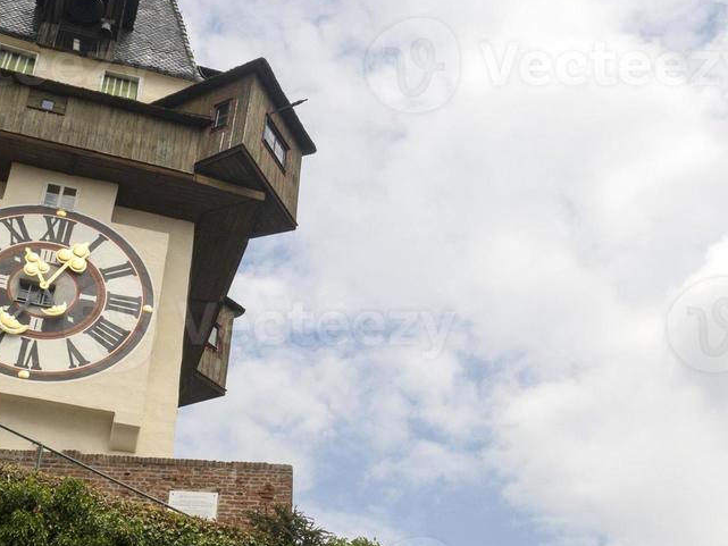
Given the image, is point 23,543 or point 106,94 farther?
point 106,94

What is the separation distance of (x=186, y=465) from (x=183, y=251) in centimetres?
752

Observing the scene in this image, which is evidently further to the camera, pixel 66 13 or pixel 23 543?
pixel 66 13

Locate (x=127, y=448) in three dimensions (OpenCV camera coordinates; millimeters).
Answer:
(-3845, 2872, 19819)

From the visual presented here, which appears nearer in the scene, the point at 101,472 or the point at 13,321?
the point at 101,472

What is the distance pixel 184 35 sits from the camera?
1122 inches

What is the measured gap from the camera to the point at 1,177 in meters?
22.8

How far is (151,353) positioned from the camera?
20.9m

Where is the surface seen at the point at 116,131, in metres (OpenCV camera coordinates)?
(-4.52, -2.57, 22.69)

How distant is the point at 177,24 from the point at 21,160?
7.73m

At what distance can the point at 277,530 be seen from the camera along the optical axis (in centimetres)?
1370

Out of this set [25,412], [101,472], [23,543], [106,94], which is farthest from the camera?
[106,94]

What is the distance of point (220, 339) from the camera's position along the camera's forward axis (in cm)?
2662

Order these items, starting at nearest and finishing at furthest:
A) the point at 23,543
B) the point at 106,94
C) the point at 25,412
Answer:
the point at 23,543, the point at 25,412, the point at 106,94

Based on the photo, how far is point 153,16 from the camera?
28885 mm

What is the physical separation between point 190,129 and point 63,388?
240 inches

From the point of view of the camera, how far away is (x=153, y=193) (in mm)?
22861

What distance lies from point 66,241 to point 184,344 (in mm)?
4098

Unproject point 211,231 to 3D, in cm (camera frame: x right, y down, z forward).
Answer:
(-295, -80, 2392)

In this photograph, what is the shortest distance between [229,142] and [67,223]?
128 inches

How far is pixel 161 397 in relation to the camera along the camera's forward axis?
20989 mm

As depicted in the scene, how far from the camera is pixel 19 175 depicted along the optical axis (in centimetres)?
2235

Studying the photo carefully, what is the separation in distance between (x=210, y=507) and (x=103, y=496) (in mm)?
1666
